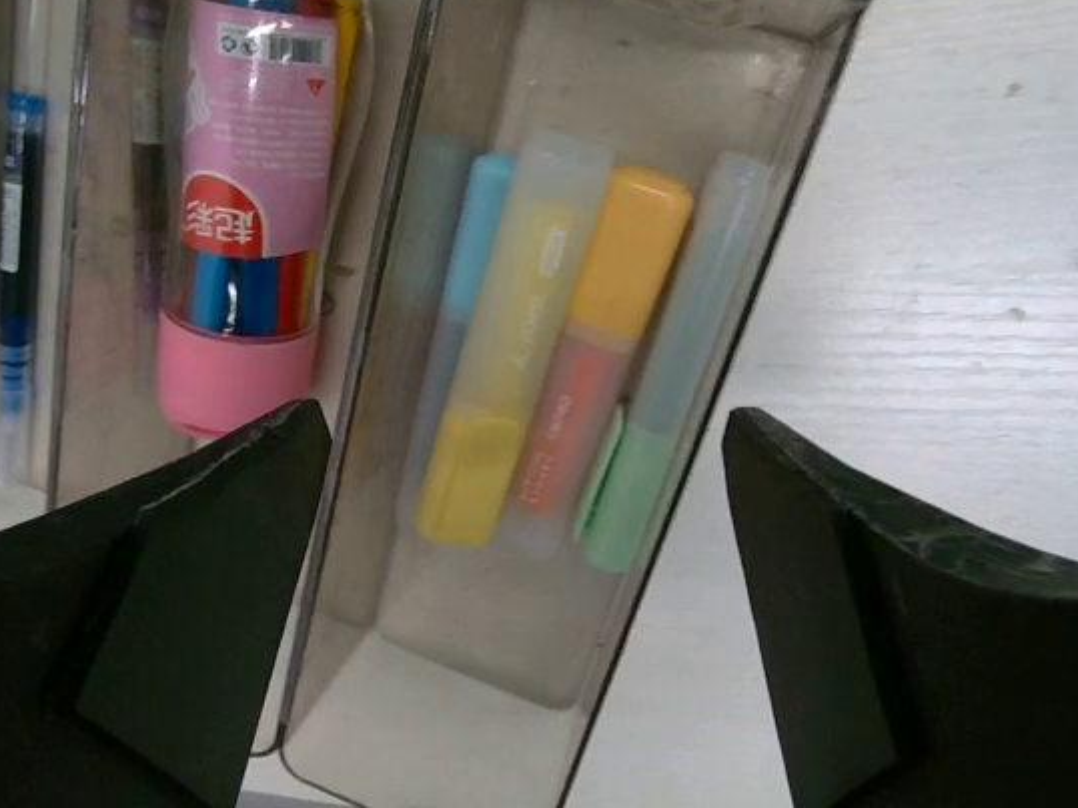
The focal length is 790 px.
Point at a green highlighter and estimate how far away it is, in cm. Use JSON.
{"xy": [630, 478], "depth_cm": 21.7}
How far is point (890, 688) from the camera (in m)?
0.077
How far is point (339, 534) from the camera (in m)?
0.222
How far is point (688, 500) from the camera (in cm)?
23.4
